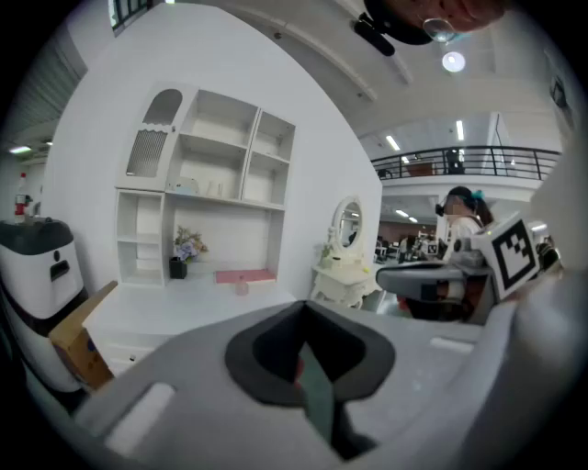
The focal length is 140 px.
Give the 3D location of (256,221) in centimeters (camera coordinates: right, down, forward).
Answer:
(-30.3, -8.9, 102.8)

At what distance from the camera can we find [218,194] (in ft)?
2.443

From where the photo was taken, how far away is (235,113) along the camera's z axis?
676 mm

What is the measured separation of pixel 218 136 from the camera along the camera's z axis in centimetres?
73.5

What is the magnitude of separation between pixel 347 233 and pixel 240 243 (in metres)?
1.177

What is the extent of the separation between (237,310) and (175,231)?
0.627 metres

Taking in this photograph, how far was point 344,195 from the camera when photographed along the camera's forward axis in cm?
141.3

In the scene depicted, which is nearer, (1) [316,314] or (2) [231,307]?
(1) [316,314]

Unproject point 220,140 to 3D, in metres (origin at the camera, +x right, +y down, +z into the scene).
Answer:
(-0.404, -0.488, 0.597)

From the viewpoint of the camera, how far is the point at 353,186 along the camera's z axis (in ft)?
4.877

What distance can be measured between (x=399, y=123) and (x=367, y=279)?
225.4cm

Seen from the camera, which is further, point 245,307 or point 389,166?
point 389,166

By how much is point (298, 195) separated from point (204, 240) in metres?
0.766

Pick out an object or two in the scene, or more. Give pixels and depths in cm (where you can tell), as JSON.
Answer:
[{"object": "dark flower pot", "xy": [177, 266], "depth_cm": 67.5}, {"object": "white desk", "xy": [174, 308]}, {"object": "small pinkish container", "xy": [240, 288], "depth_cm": 70.5}]

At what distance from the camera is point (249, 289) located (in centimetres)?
79.2

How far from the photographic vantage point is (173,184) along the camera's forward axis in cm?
58.5

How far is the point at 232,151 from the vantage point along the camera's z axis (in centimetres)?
71.5

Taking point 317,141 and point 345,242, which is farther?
point 345,242
